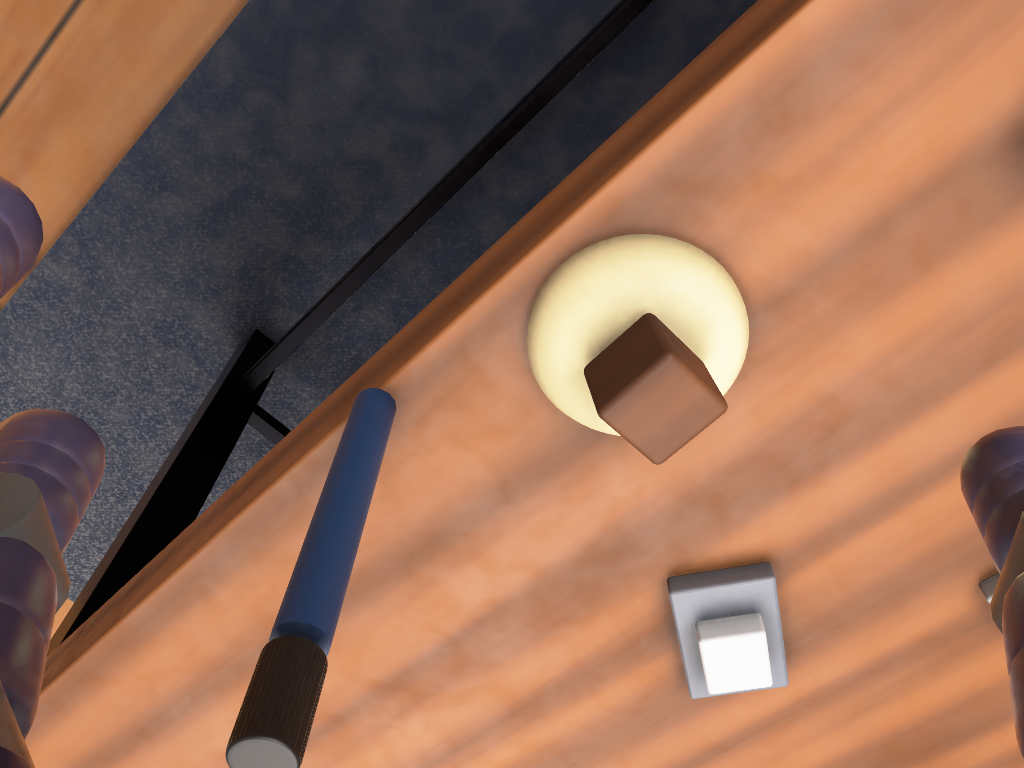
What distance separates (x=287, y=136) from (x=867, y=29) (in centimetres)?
90.5

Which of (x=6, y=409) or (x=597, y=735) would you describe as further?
(x=6, y=409)

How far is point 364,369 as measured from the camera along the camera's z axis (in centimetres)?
41.4

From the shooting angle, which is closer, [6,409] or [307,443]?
[307,443]

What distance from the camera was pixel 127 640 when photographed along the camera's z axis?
1.483ft

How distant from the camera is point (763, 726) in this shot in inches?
18.39

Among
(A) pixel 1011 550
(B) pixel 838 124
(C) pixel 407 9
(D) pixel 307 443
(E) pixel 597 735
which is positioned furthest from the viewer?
(C) pixel 407 9

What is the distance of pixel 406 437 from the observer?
1.261ft

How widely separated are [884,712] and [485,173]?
80.7 centimetres

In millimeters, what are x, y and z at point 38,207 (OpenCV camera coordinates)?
(-612, -228, 1165)

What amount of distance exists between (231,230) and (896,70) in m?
0.99

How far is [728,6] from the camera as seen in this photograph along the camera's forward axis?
39.44 inches

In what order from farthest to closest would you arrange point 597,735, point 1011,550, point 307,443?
1. point 597,735
2. point 307,443
3. point 1011,550

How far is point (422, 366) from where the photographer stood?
0.37 metres

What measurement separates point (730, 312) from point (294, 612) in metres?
0.19

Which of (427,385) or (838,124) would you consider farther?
(427,385)

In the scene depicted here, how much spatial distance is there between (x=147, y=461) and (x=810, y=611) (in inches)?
45.18

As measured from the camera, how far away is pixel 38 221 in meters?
0.14

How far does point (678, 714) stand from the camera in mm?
465

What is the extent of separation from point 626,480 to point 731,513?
50 millimetres

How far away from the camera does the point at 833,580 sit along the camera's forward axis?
1.364 feet

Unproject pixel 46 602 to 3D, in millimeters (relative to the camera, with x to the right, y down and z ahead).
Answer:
(-68, 32, 131)

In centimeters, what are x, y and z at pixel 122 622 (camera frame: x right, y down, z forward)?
(-19.3, 11.8, 44.6)
